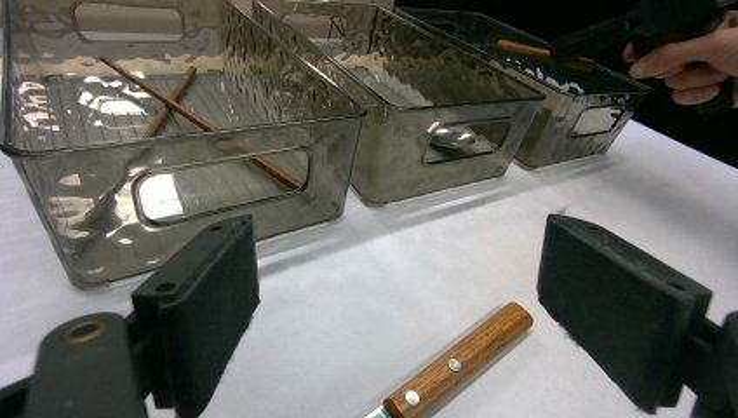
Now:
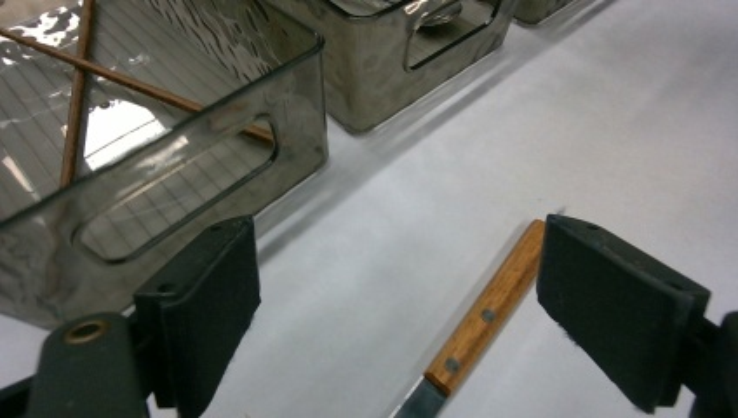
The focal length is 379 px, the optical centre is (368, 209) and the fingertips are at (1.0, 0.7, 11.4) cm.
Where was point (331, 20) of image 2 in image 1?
[372, 106]
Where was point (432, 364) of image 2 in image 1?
[394, 393]
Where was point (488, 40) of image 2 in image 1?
[491, 167]
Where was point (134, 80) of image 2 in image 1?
[206, 123]
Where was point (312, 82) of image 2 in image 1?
[348, 143]
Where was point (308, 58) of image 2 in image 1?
[351, 119]
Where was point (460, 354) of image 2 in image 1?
[422, 390]
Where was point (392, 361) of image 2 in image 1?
[357, 386]
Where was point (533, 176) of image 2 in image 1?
[515, 273]
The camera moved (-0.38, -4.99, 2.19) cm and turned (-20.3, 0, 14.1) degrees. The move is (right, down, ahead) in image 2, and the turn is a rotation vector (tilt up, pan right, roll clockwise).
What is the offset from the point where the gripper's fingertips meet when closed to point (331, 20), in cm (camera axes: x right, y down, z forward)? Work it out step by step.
Same point in image 1: (372, 106)
Lens distortion: small
Corrected for the turn = (372, 106) rotated by (20.3, 0, -14.1) degrees = (324, -57)
Parallax in y = -57 - 20 = -77 px
Pixels from centre = -57 - 209 = -266 px
Depth = (focal length × move down - pixels from centre × move ahead) / parallax = (379 × (-4.99) - (-266) × 2.19) / (-77) = (-1891.21 - (-582.54)) / (-77) = -1308.67 / (-77) = 17.0 cm
Right of the camera = (x - centre x) × depth / focal length = (331 - 368) × 17.0 / 379 = -1.7 cm
Down from the camera = (y - centre y) × depth / focal length = (20 - 209) × 17.0 / 379 = -8.5 cm
Offset = (right, down, depth) - fingertips = (-1.7, -8.5, 17.0) - (1.0, 0.7, 11.4) = (-2.7, -9.2, 5.6) cm
Would closing now pinch that exact spot? no
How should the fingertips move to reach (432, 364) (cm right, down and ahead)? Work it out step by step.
Same point in image 1: (394, 393)
Lens distortion: small
Corrected for the turn = (394, 393) rotated by (20.3, 0, -14.1) degrees = (416, 237)
Parallax in y = 237 - 364 = -127 px
Pixels from centre = 237 - 209 = 28 px
Depth = (focal length × move down - pixels from centre × move ahead) / parallax = (379 × (-4.99) - 28 × 2.19) / (-127) = (-1891.21 - 61.32) / (-127) = -1952.53 / (-127) = 15.4 cm
Right of the camera = (x - centre x) × depth / focal length = (432 - 368) × 15.4 / 379 = 2.6 cm
Down from the camera = (y - centre y) × depth / focal length = (364 - 209) × 15.4 / 379 = 6.3 cm
Offset = (right, down, depth) - fingertips = (2.6, 6.3, 15.4) - (1.0, 0.7, 11.4) = (1.6, 5.6, 4.0) cm
Would closing now pinch that exact spot? no
